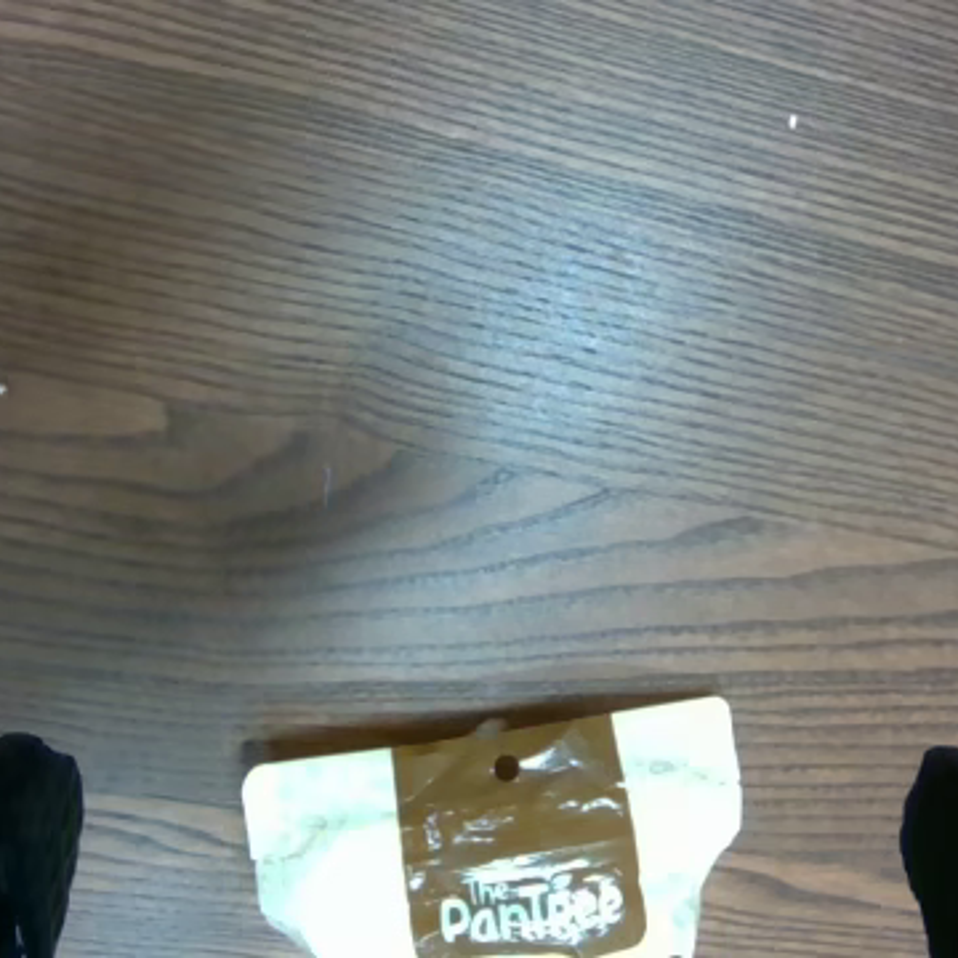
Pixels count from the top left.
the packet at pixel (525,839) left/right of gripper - Right
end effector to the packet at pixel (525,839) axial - 0.120 metres
